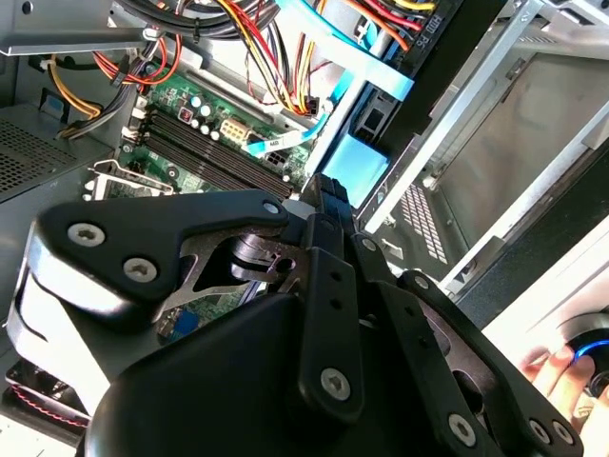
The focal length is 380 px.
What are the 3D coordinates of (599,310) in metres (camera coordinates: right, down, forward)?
(0.275, 0.078, 0.347)

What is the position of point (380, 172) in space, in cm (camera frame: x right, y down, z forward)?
(3.2, -2.3, 15.8)

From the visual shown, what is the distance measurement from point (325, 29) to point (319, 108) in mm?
138

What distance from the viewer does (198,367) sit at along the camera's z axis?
63 mm

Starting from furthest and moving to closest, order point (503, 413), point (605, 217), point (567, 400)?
point (567, 400)
point (605, 217)
point (503, 413)

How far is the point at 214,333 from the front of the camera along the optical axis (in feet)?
0.233

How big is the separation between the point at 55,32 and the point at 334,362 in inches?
8.66

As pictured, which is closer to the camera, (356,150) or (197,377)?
(197,377)

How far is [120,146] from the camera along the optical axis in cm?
32.8

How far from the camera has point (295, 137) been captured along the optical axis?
0.246 metres

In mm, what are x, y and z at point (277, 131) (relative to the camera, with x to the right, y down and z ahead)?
(-21, -76, 303)

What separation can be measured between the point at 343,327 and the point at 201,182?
0.277 m

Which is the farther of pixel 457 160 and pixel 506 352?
pixel 506 352

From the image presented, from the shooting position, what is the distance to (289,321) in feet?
0.271

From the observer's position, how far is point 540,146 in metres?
0.191

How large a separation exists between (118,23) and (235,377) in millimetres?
279

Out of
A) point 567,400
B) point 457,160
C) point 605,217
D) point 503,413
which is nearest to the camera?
point 503,413

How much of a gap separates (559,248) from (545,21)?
0.092 meters

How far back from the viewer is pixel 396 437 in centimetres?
6.8

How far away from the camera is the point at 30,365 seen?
28.6 cm

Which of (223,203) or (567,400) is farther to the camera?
(567,400)

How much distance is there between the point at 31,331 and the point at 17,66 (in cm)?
34.1

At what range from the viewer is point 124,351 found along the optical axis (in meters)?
0.067
